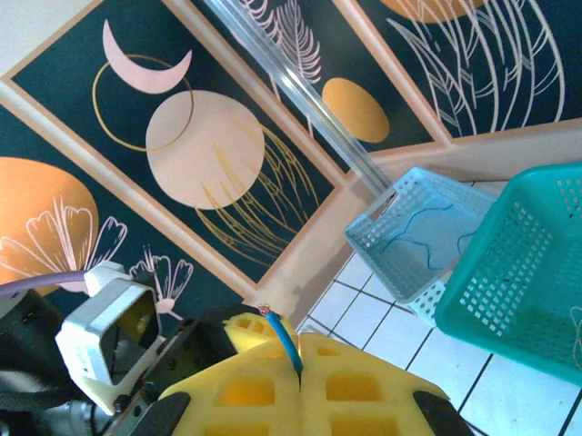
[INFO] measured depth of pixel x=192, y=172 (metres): 0.76
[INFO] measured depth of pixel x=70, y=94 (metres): 0.66
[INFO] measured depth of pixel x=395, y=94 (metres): 0.66
